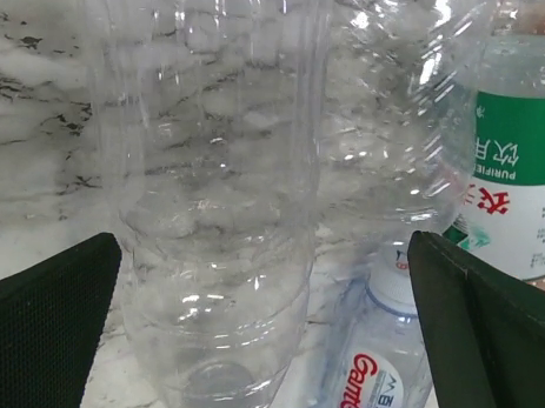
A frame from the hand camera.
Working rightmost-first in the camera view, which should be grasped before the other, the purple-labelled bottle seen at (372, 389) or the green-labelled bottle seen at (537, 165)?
the green-labelled bottle

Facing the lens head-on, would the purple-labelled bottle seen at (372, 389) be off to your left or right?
left

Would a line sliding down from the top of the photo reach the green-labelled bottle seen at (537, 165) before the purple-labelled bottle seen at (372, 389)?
yes

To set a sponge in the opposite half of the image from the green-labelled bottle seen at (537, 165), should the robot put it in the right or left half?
left

